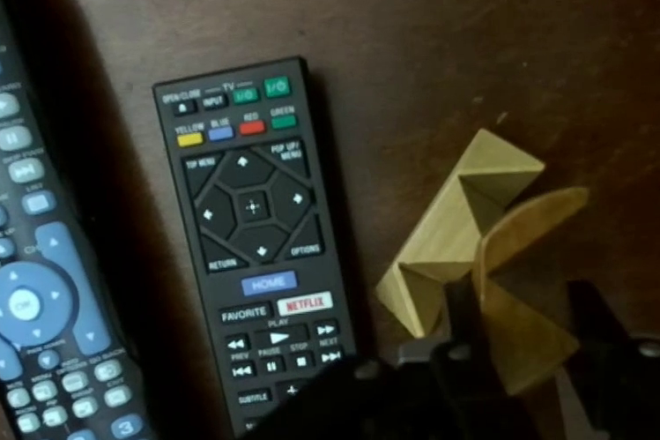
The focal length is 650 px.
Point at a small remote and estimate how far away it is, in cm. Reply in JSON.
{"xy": [234, 112], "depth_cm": 18.6}
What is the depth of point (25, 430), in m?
0.20
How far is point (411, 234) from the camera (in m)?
0.19
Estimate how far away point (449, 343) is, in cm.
13.0
